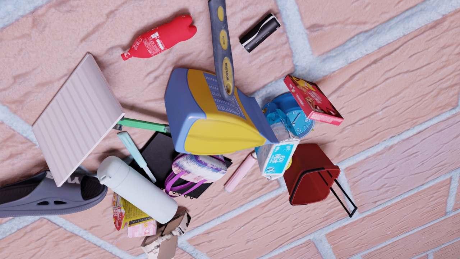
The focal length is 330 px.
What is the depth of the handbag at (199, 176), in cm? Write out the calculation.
Endpoints: (164, 185), (227, 168)
True size ≈ 16.1 cm
Apparent size = √((227 − 164)² + (185 − 168)²) = 65 px
Depth = focal length × true size ÷ apparent size = 330 × 16.1 ÷ 65 = 81.7 cm
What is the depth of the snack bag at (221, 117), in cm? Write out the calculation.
Endpoints: (169, 130), (272, 130)
True size ≈ 20.5 cm
Apparent size = 272 − 169 = 103 px
Depth = focal length × true size ÷ apparent size = 330 × 20.5 ÷ 103 = 65.7 cm
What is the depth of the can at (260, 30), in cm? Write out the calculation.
Endpoints: (243, 47), (276, 18)
True size ≈ 8.4 cm
Apparent size = √((276 − 243)² + (47 − 18)²) = 44 px
Depth = focal length × true size ÷ apparent size = 330 × 8.4 ÷ 44 = 63.0 cm
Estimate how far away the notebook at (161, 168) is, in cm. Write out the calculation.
Endpoints: (151, 136), (228, 167)
True size ≈ 21.3 cm
Apparent size = √((228 − 151)² + (167 − 136)²) = 83 px
Depth = focal length × true size ÷ apparent size = 330 × 21.3 ÷ 83 = 84.7 cm
